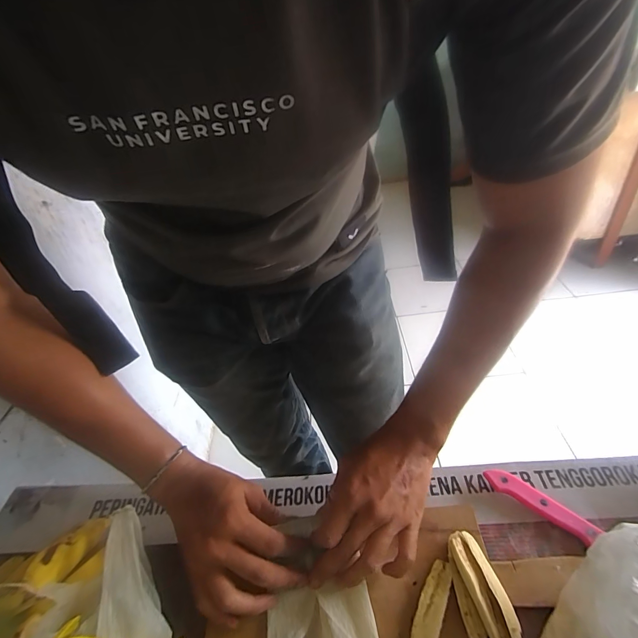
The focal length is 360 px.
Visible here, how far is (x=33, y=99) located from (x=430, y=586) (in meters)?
0.43

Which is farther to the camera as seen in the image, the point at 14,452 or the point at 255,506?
the point at 14,452

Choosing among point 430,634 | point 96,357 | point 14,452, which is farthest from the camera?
point 14,452

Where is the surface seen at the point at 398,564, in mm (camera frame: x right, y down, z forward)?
(71, 220, 315)

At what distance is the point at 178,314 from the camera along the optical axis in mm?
426

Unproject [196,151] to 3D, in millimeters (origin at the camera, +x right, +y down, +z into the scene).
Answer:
(-68, -93, 209)

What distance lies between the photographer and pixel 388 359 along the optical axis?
0.51 metres

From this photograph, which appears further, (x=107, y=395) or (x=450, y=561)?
(x=107, y=395)

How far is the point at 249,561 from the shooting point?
310mm

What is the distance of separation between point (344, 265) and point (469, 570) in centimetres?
33.7

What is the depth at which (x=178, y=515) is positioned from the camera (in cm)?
34.9

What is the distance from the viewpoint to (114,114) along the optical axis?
18.4 cm

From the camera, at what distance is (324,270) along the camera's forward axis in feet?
1.44

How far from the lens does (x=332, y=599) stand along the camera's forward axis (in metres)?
0.31

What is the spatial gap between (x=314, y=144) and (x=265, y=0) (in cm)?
7.2

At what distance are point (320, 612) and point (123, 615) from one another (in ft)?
0.52

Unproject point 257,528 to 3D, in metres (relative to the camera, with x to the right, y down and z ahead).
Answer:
(-0.054, 0.188, 0.320)

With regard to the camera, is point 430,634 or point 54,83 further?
point 430,634

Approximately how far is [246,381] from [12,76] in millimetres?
438

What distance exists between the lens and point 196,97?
0.18 m

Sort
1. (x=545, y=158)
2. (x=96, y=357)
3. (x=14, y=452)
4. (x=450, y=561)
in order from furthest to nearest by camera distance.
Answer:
(x=14, y=452) > (x=96, y=357) > (x=450, y=561) > (x=545, y=158)

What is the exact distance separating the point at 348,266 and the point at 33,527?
1.557 feet

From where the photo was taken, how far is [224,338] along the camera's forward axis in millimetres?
452
